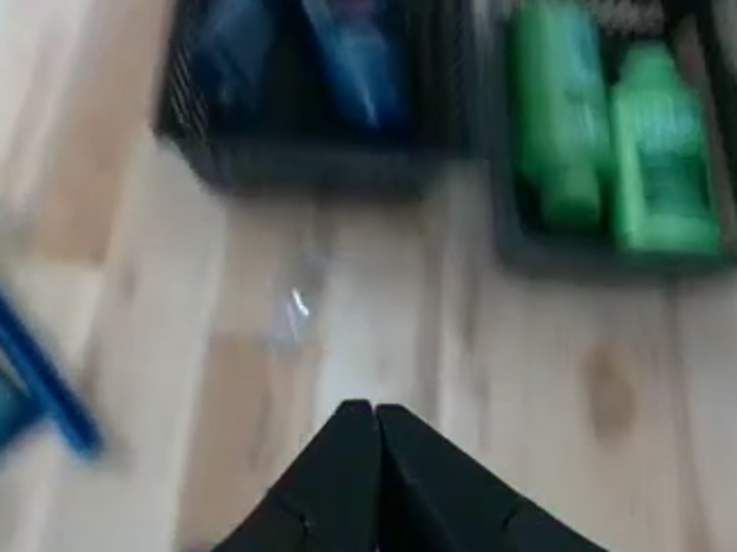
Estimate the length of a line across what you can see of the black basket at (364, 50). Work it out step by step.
Actual size ≈ 11.3 cm
Edge pixels: (169, 50), (473, 50)
Size in pixels = 473 - 169 = 304 px
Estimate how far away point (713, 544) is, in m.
0.259
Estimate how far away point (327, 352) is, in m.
0.277
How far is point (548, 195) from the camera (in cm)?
28.8
